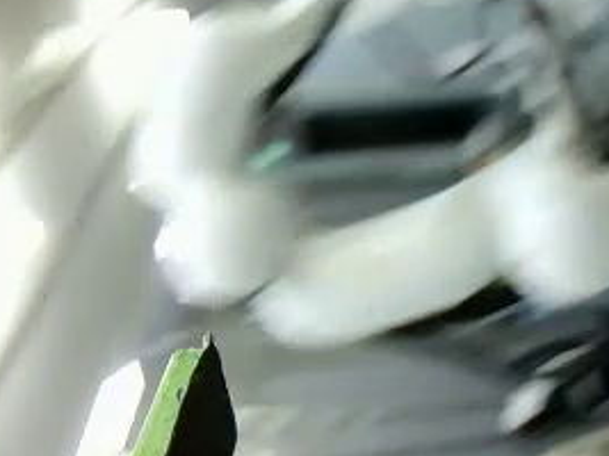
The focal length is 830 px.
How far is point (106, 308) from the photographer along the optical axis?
356.4cm

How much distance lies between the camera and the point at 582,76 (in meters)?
1.87

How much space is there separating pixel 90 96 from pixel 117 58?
41.0cm

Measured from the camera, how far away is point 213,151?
0.84m

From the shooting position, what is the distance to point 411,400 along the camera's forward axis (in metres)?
3.79

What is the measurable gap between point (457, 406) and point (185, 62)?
3.16m

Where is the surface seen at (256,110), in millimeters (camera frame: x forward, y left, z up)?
(871, 51, 121)

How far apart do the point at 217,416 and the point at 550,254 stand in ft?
2.22

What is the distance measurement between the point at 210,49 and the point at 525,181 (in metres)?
0.34

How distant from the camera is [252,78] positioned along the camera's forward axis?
856 mm

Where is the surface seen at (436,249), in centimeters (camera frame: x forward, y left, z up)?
(82.2, -12.9, -2.2)

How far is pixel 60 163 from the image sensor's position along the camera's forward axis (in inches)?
126.94

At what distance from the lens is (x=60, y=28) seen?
3227mm

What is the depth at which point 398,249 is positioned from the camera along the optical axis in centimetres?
83.0

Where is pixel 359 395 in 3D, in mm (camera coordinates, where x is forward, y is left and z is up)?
(3864, -242, -783)

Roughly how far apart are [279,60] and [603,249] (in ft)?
1.25

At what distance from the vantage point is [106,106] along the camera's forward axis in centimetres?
366.4
